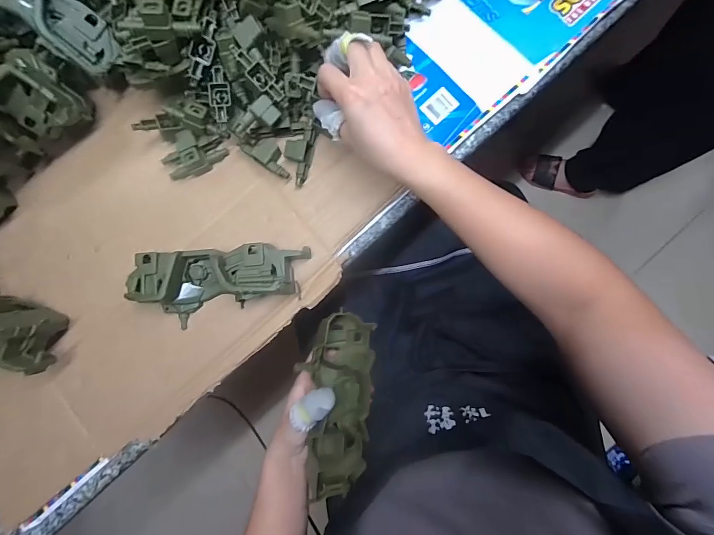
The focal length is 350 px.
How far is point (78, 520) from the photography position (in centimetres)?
109.0

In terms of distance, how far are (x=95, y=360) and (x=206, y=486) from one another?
1200 millimetres

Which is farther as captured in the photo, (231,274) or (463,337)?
(463,337)

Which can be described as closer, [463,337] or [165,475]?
[463,337]

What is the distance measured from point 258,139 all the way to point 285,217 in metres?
0.090

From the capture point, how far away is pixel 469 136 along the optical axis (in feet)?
1.202

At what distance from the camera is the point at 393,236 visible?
54.2cm

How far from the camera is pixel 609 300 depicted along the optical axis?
278mm

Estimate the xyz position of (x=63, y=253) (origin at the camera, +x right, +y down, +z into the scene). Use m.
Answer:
(-0.333, -0.015, 0.391)

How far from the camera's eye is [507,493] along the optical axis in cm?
24.0

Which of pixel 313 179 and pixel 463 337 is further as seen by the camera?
pixel 463 337

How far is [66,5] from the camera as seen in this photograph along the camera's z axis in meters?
0.325

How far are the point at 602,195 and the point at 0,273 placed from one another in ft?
4.231

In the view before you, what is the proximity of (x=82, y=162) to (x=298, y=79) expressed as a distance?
0.917 feet

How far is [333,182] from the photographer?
0.369 meters

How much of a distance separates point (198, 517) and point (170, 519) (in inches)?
3.65

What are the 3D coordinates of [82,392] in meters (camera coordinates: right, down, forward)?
(-0.300, 0.137, 0.379)

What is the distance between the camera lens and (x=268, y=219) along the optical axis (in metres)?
0.377

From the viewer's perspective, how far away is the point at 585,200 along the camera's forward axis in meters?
1.036

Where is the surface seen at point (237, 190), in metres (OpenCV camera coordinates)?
(-0.133, -0.086, 0.383)

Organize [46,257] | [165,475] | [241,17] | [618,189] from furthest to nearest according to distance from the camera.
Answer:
1. [165,475]
2. [618,189]
3. [46,257]
4. [241,17]

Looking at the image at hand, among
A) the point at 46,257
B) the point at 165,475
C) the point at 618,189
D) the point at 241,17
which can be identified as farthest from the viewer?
the point at 165,475

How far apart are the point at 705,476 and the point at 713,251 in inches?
54.24
